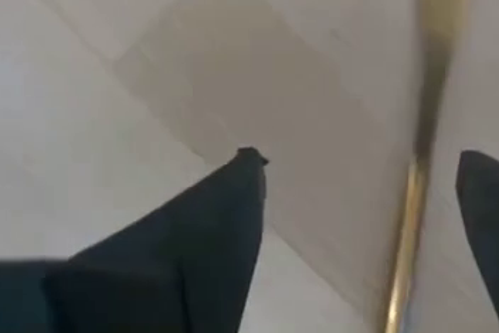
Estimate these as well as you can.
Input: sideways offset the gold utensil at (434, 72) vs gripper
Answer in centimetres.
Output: right: 2.4
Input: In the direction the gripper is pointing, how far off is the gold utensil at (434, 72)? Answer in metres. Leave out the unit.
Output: 0.030
